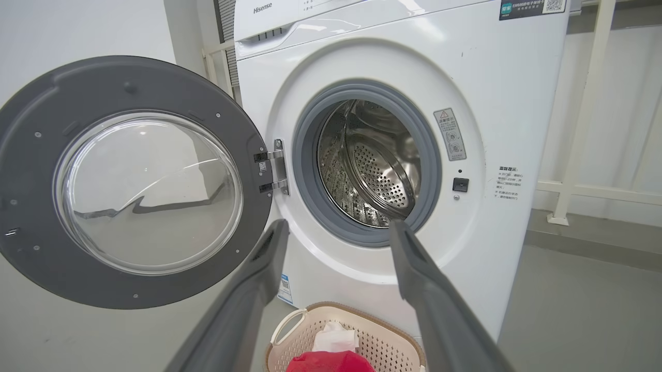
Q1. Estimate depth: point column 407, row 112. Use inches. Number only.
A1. 16.0

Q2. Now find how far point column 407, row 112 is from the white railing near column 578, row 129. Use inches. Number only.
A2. 38.6

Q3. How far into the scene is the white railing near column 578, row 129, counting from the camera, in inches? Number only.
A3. 36.2

